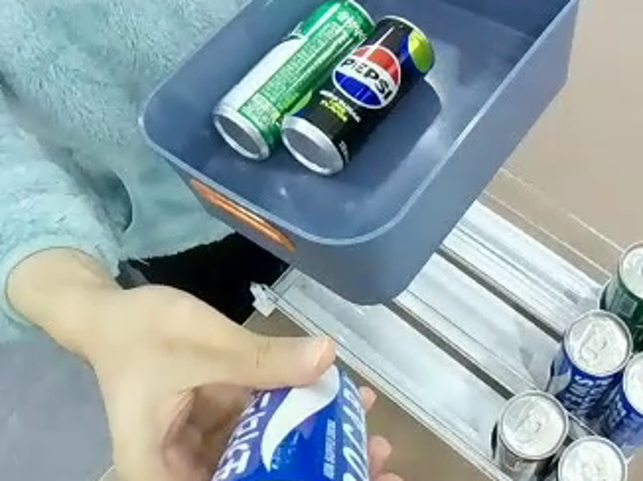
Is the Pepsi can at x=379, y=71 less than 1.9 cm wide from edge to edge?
no
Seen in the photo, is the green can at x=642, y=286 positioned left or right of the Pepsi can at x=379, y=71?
right
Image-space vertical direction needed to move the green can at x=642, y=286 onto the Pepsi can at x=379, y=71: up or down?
up
